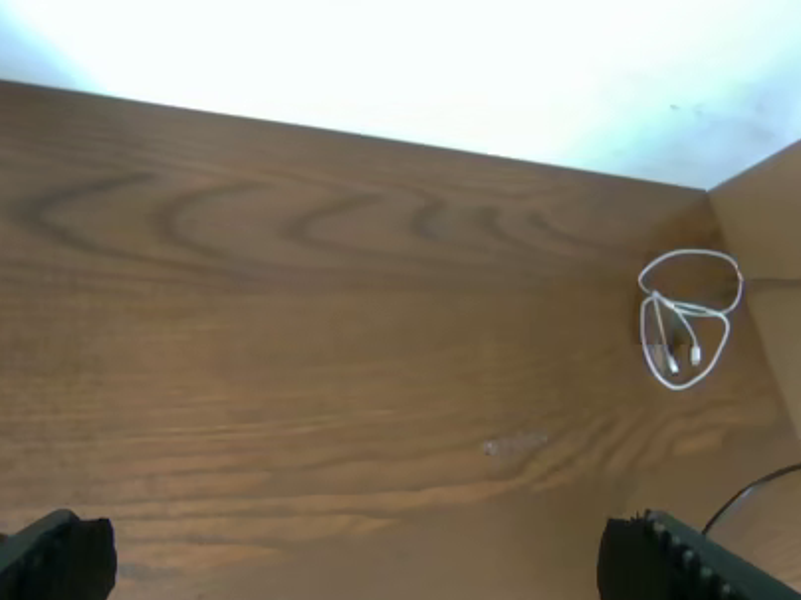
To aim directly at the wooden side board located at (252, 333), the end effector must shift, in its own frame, down.
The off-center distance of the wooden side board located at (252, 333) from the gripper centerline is 82 mm left.
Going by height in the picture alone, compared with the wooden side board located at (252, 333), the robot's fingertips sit lower.
